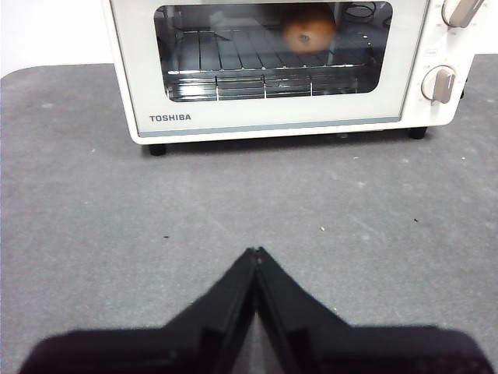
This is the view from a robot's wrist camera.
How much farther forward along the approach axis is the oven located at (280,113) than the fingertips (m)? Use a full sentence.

The axial distance from the jaws to the oven located at (280,113) is 0.281m.

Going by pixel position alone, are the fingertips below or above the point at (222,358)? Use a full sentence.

In the camera image, the fingertips are above the point at (222,358).

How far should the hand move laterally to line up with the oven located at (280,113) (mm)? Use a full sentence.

In the left-right direction, the oven located at (280,113) is displaced from the claw by 27mm right.

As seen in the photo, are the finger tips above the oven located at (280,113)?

No.

